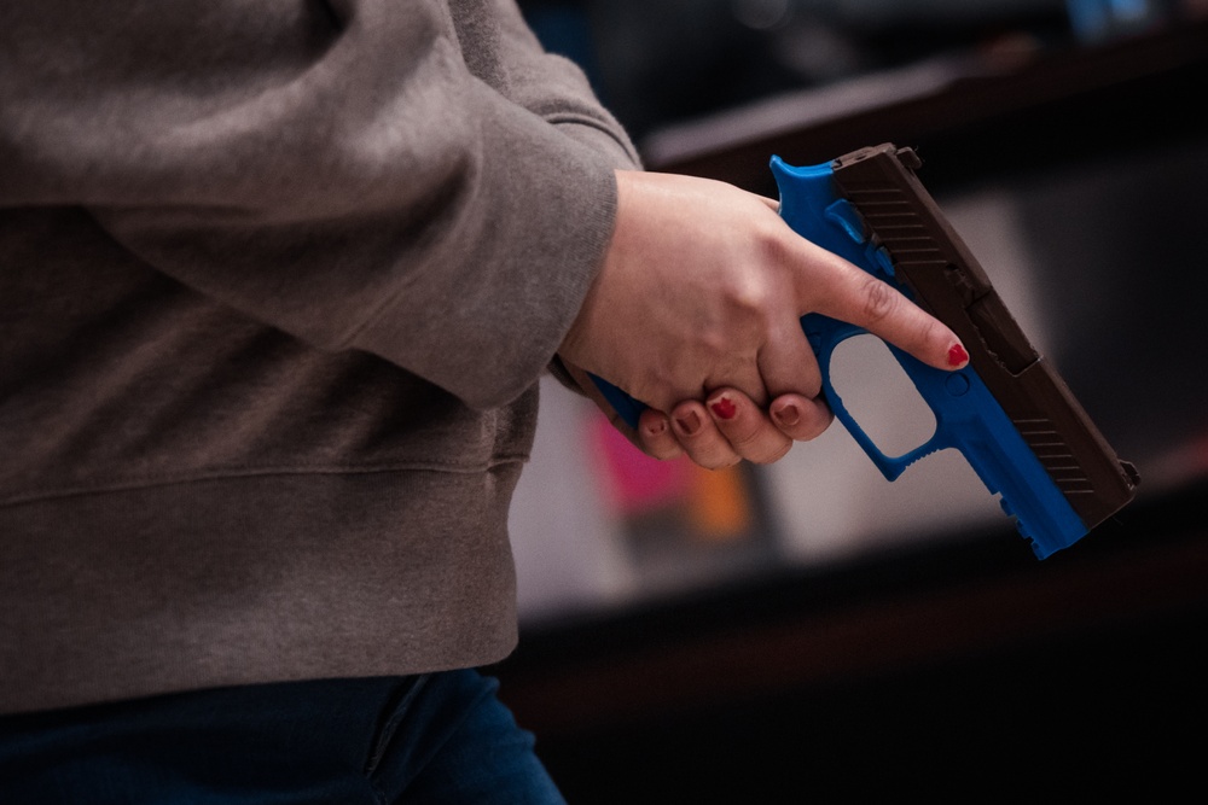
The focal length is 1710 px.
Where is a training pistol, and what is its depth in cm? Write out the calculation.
Position in the image: (964, 400)
Endpoints: (776, 158), (1095, 525)
Apparent size = √((1095 - 776)² + (525 - 158)²) = 486 px
True size ≈ 18.5 cm
Distance from the camera = focal length · true size / apparent size = 1710 · 18.5 / 486 = 65.1 cm
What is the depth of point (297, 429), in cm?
56.8
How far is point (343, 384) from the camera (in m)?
0.58
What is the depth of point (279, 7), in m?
0.52
